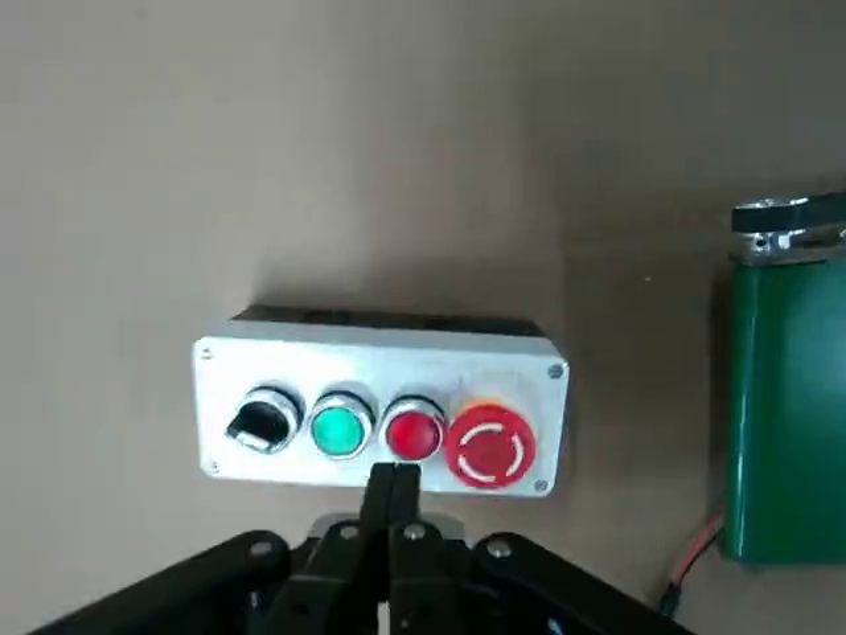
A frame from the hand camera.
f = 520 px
Input: If the robot finishes with the green button at (336,429) and moves on to the red button at (489,446), is its sideways motion in the image to the left or right?
Output: right
Input: If a robot that mixes up left and right were told to grab the one on the right in this view, which of the red button at (489,446) or the green button at (336,429) would it grab?
Output: the green button
